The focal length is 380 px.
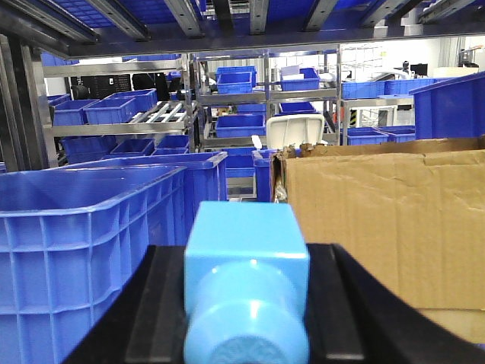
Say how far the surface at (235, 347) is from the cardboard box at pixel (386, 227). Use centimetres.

33.3 cm.

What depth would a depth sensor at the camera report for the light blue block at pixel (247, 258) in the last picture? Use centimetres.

8.9 cm.

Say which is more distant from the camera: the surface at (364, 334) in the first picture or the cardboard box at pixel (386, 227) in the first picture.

The cardboard box at pixel (386, 227) in the first picture.

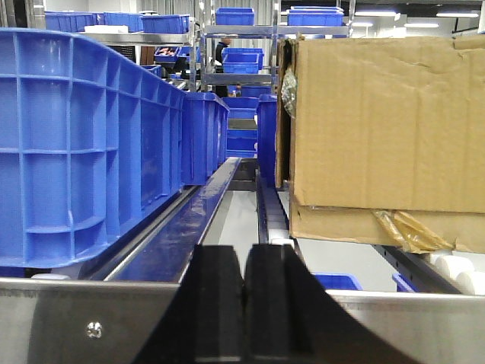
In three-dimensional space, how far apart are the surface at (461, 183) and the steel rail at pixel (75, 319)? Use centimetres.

32.0 cm.

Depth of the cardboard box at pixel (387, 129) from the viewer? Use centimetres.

33.7 cm.

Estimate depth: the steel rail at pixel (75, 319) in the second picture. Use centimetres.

22.2 cm.

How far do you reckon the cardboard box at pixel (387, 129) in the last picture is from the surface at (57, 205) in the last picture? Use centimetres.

27.5 cm.

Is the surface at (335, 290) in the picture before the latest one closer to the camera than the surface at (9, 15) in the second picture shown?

Yes.

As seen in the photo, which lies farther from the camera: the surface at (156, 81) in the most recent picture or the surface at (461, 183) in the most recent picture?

The surface at (156, 81) in the most recent picture.

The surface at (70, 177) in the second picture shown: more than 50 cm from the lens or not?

No.

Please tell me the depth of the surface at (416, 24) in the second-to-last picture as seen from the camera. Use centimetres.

94.5 cm.

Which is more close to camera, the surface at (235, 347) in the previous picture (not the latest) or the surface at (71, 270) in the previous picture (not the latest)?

The surface at (235, 347) in the previous picture (not the latest).

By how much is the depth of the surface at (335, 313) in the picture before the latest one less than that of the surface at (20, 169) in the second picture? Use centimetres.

16.1 cm.

